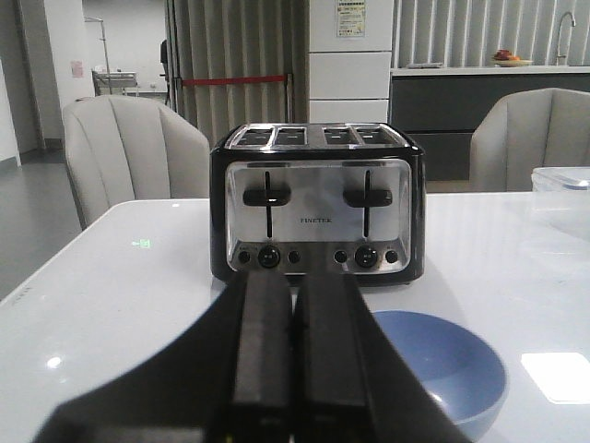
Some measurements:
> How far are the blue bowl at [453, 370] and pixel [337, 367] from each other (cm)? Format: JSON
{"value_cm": 34.3}
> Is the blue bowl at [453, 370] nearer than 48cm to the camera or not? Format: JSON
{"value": true}
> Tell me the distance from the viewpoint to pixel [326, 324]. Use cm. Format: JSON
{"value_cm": 9.2}
